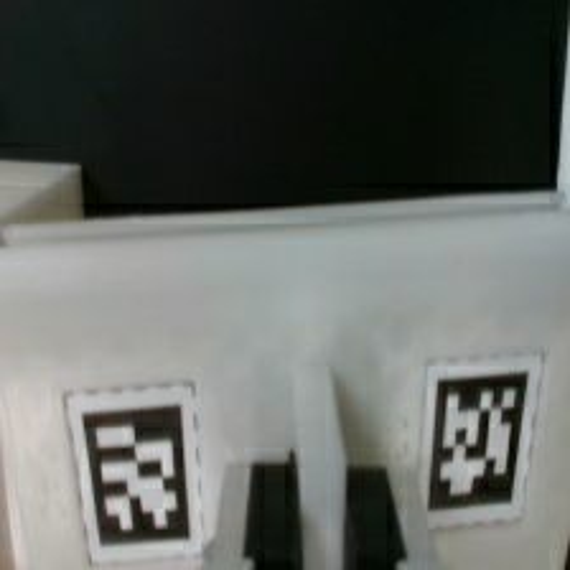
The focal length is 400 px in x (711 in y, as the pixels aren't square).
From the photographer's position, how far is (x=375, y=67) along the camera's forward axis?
12.9 centimetres

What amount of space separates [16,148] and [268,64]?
0.268 feet

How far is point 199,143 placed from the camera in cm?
13.1

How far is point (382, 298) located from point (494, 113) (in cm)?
6.1

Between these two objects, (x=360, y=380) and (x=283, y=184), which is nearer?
(x=360, y=380)

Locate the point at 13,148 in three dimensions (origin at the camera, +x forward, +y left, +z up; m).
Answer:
(0.128, 0.088, 0.024)

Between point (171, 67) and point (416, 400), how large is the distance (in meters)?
0.093

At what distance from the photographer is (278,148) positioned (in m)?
0.132

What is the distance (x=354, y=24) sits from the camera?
0.414 ft

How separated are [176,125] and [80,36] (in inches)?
1.25

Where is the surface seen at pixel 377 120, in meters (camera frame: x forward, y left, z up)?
(0.132, -0.029, 0.029)

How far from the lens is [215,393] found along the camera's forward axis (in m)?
0.108

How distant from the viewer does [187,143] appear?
130 mm

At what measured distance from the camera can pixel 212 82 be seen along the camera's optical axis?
0.127 meters

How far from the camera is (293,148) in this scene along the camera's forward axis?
0.434ft

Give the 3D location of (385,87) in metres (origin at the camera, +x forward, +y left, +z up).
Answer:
(0.130, -0.031, 0.035)

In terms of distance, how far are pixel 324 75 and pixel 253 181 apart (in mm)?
30

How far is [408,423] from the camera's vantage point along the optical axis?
0.373ft

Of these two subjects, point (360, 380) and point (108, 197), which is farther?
point (108, 197)
